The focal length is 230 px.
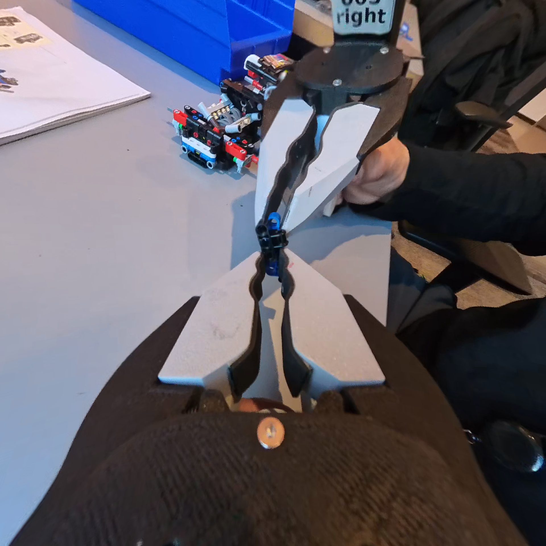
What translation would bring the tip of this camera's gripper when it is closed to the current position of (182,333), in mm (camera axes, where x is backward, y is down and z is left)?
(74, 35, 30)

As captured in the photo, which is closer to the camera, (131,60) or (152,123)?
(152,123)

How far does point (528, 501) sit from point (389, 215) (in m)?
0.255

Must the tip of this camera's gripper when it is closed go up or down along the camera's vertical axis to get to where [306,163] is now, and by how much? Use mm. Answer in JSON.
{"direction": "up", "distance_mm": 68}

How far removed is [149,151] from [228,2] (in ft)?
1.351

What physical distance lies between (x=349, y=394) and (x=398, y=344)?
2.6cm

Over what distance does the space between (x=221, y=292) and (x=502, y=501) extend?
0.247 m

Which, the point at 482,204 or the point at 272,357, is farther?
the point at 482,204

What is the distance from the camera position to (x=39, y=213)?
0.557ft

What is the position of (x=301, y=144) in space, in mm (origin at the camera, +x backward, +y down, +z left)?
(-152, -85, -19)

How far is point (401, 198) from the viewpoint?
255mm

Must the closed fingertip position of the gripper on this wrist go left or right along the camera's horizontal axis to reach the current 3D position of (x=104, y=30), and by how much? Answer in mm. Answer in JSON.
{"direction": "left", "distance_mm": 241}

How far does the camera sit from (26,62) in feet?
0.795

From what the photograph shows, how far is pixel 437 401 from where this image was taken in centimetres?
5.9

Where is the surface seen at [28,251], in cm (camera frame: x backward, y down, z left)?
(-15.5, -1.4, 16.5)

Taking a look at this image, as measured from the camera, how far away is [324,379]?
6.5 cm

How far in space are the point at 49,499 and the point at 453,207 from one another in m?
0.356

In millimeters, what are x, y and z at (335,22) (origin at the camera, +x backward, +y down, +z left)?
(-158, -173, -43)

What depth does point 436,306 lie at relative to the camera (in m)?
0.359

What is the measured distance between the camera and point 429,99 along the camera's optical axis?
826mm

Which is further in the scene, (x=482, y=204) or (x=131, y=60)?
(x=131, y=60)

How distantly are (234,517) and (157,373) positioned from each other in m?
0.039

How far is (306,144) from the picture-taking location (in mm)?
154

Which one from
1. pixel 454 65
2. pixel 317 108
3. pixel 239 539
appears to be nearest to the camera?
pixel 239 539

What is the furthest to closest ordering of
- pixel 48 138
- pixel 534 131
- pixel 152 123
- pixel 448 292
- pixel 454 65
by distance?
pixel 534 131
pixel 454 65
pixel 448 292
pixel 152 123
pixel 48 138

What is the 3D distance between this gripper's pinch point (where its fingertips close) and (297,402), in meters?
0.104

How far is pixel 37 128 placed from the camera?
0.202 meters
